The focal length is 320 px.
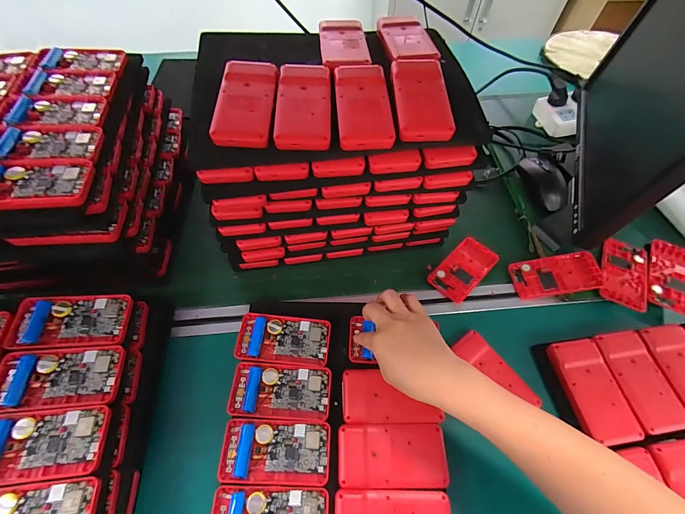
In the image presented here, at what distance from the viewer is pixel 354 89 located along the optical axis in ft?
1.247

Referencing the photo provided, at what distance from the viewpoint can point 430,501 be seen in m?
0.342

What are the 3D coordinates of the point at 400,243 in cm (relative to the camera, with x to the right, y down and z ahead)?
(9.4, -2.2, 52.3)

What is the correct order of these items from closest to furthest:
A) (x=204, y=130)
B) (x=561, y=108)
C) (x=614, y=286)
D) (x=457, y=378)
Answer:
(x=457, y=378) < (x=204, y=130) < (x=614, y=286) < (x=561, y=108)

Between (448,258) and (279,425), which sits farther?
(448,258)

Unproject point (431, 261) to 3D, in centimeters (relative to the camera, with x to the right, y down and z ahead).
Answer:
(14.5, 0.7, 52.4)

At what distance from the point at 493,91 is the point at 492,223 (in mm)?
381

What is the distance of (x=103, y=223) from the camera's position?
1.275ft

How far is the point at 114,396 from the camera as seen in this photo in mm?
354

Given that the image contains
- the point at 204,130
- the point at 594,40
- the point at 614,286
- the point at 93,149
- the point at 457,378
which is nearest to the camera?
the point at 457,378

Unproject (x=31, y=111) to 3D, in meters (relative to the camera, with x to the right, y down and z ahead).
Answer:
(-0.402, -0.188, 0.417)

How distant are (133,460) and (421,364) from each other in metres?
0.333

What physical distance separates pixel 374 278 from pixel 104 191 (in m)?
0.378

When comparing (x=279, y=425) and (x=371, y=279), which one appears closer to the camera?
(x=279, y=425)

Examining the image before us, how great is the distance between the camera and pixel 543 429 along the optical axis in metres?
0.283

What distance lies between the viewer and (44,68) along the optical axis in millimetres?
470

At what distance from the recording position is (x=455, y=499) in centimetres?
37.7

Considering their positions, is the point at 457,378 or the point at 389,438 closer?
the point at 457,378

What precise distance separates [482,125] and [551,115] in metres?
0.383

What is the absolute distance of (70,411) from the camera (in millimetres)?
337

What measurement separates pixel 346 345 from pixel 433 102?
1.054 feet

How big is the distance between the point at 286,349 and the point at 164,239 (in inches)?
10.63

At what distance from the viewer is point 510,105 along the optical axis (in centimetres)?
74.6
